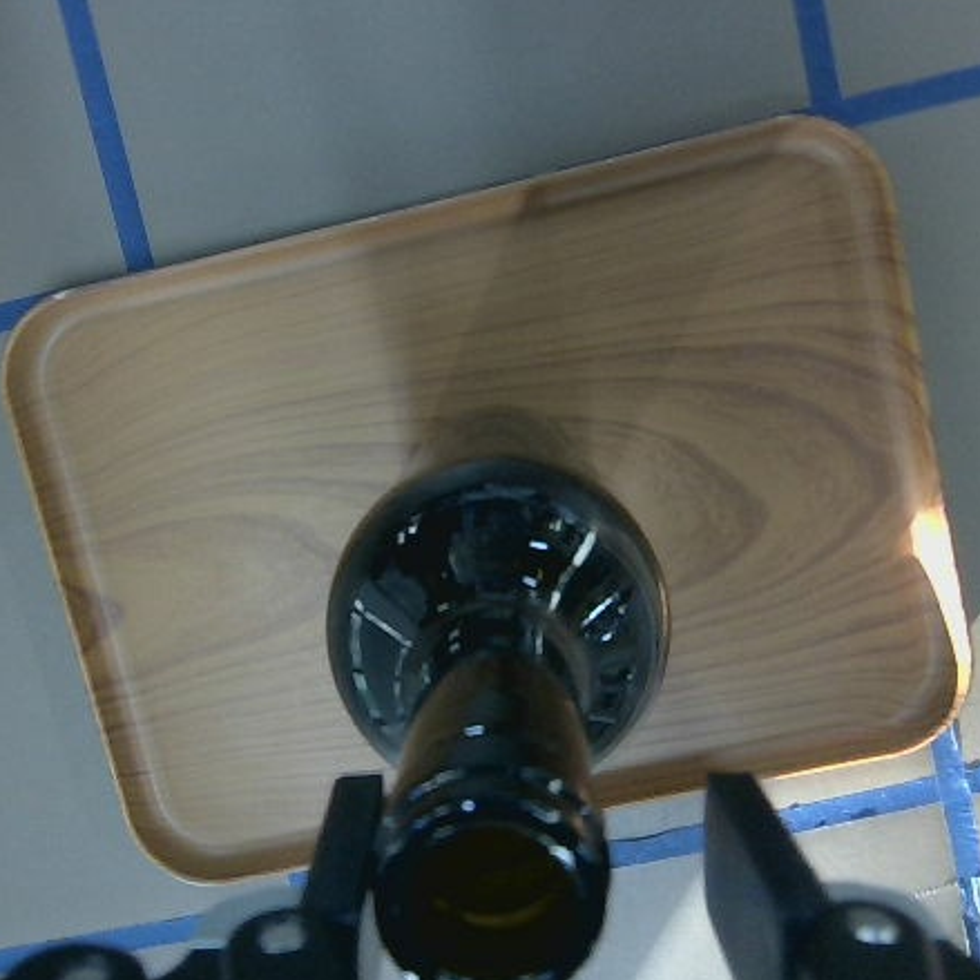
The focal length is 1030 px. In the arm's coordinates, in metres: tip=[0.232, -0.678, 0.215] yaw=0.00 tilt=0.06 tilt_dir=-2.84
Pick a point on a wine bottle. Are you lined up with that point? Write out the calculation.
Wine bottle: pixel (494, 617)
Going straight down, the gripper lands at: (534, 547)
Offset right in the picture ≈ -0.008 m
Offset up in the picture ≈ 0.028 m (measured in the arm's xy plane; from this camera angle, the point appears below the landing spot)
Picture right, in the arm's axes = (cos(yaw), sin(yaw)) = (cos(0.00), sin(0.00)) = (1.000, 0.000)
Picture up, in the arm's axes = (-sin(yaw), cos(yaw)) = (0.000, 1.000)
Move = offset right · picture right + offset up · picture up = -0.008 · (1.000, 0.000) + 0.028 · (0.000, 1.000) = (-0.008, 0.028) m
Goal = tip + move = (0.232, -0.678) + (-0.008, 0.028) = (0.224, -0.650) m
Distance to move = √((-0.008)² + 0.028²) = 0.029 m
Lined up (within 0.02 m)? 0.029 ≥ 0.02, so no
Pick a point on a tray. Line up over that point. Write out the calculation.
Tray: pixel (260, 438)
Going straight down, the gripper lands at: (534, 547)
Offset right in the picture ≈ -0.098 m
Offset up in the picture ≈ 0.040 m
Picture right, in the arm's axes = (cos(yaw), sin(yaw)) = (cos(0.00), sin(0.00)) = (1.000, 0.000)
Picture up, in the arm's axes = (-sin(yaw), cos(yaw)) = (0.000, 1.000)
Move = offset right · picture right + offset up · picture up = -0.098 · (1.000, 0.000) + 0.040 · (0.000, 1.000) = (-0.098, 0.040) m
Goal = tip + move = (0.232, -0.678) + (-0.098, 0.040) = (0.134, -0.638) m
Distance to move = √((-0.098)² + 0.040²) = 0.106 m
Lined up to begin with (within 0.02 m)? 0.106 ≥ 0.02, so no
